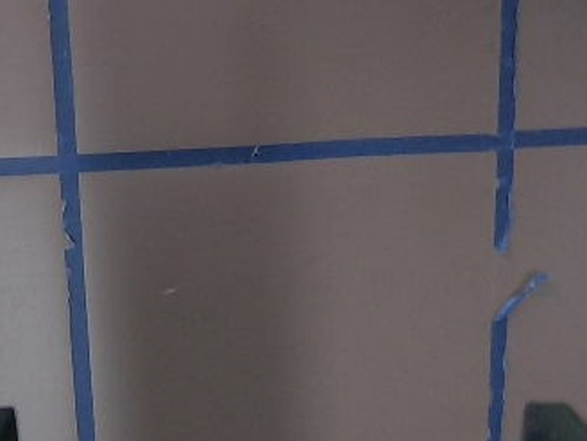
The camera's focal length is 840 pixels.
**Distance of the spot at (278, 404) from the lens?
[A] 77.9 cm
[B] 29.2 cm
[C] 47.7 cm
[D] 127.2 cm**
[C]

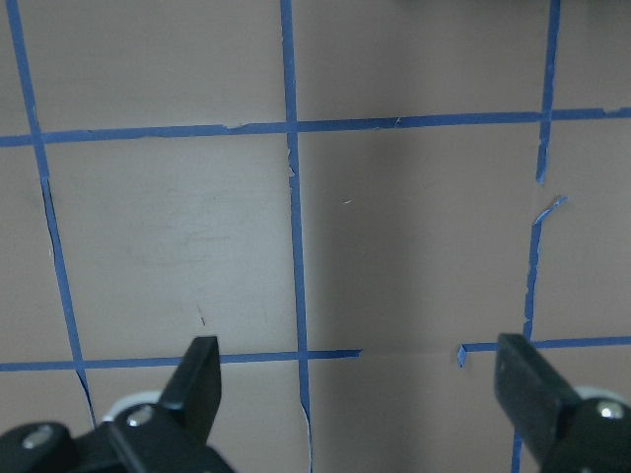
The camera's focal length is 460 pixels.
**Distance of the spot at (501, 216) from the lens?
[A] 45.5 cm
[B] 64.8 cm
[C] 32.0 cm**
[A]

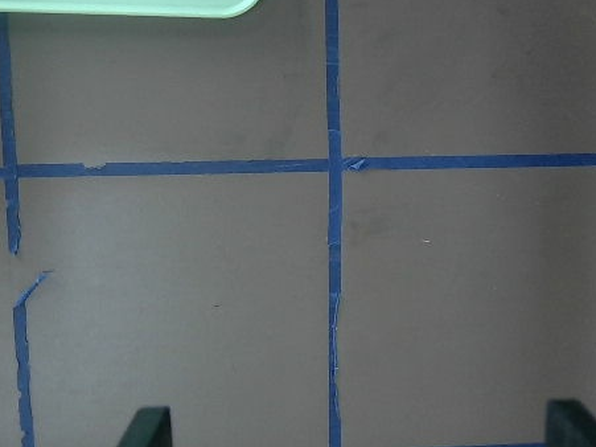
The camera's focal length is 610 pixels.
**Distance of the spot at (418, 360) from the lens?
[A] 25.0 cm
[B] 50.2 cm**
[B]

